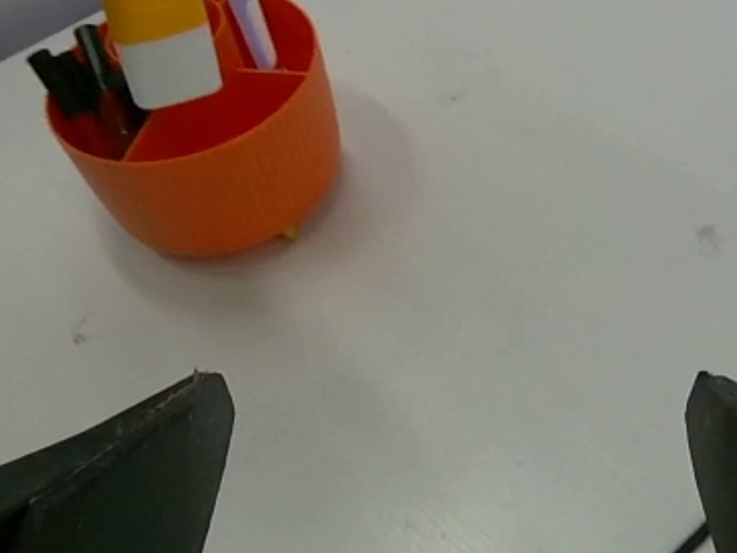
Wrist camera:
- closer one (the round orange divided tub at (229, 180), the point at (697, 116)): the round orange divided tub at (229, 180)
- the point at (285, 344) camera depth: 43.2 cm
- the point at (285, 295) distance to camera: 45.2 cm
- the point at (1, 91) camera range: 61.3 cm
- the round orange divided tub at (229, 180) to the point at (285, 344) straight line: 9.1 cm
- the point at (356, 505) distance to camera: 37.1 cm
